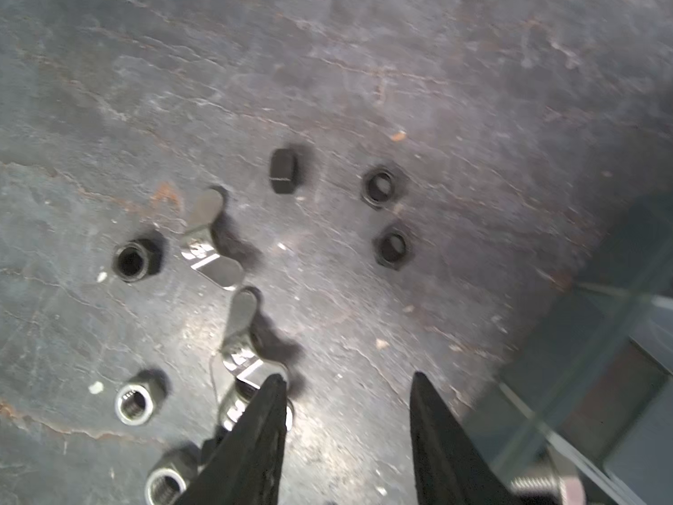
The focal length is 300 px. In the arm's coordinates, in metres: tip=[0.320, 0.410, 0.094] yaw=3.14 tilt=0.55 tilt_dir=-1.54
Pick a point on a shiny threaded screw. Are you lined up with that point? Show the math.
Shiny threaded screw: pixel (536, 483)
Spot straight below the gripper: (348, 329)
Error right in the picture ≈ 0.092 m
Error up in the picture ≈ -0.065 m
Picture right, in the arm's axes = (cos(yaw), sin(yaw)) = (cos(3.14), sin(3.14)) = (-1.000, 0.002)
Picture up, in the arm's axes = (-sin(yaw), cos(yaw)) = (-0.002, -1.000)
Move = error right · picture right + error up · picture up = 0.092 · (-1.000, 0.002) + (-0.065) · (-0.002, -1.000) = (-0.092, 0.065) m
New position = tip + move = (0.320, 0.410) + (-0.092, 0.065) = (0.228, 0.475) m
Length of the move = √((-0.092)² + 0.065²) = 0.113 m
Lined up (within 0.02 m)? 0.113 ≥ 0.02, so no
